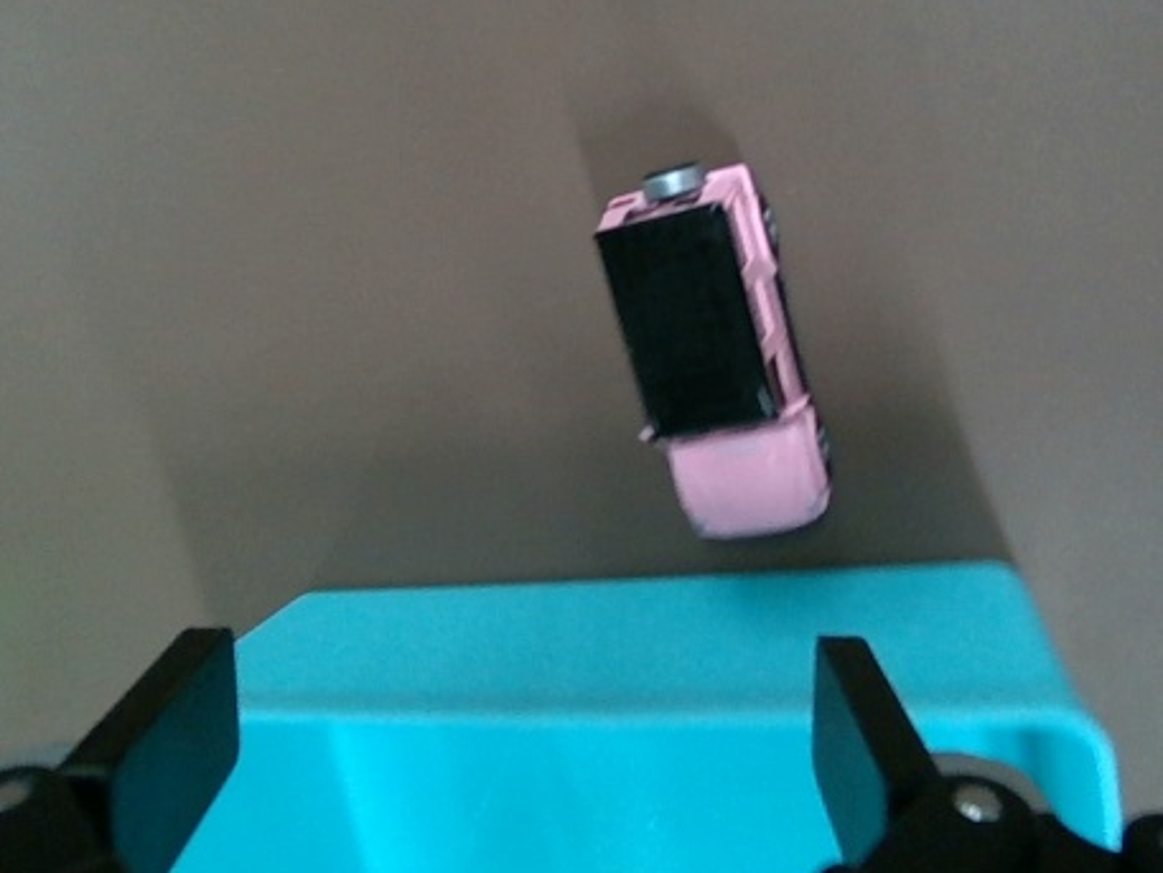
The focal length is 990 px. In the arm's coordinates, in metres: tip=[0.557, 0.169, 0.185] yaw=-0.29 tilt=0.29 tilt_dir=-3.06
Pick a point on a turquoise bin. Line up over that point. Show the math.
Turquoise bin: at (601, 790)
Going straight down, the gripper lands at: (666, 427)
Error right in the picture ≈ -0.031 m
Error up in the picture ≈ -0.155 m
Picture right, in the arm's axes = (cos(yaw), sin(yaw)) = (cos(-0.29), sin(-0.29)) = (0.958, -0.286)
Picture up, in the arm's axes = (-sin(yaw), cos(yaw)) = (0.286, 0.958)
Move = error right × picture right + error up × picture up = -0.031 × (0.958, -0.286) + (-0.155) × (0.286, 0.958) = (-0.074, -0.140) m
Target = tip + move = (0.557, 0.169) + (-0.074, -0.140) = (0.483, 0.029) m
Distance to move = √((-0.074)² + (-0.140)²) = 0.158 m
Lined up already (within 0.02 m)? 0.158 ≥ 0.02, so no
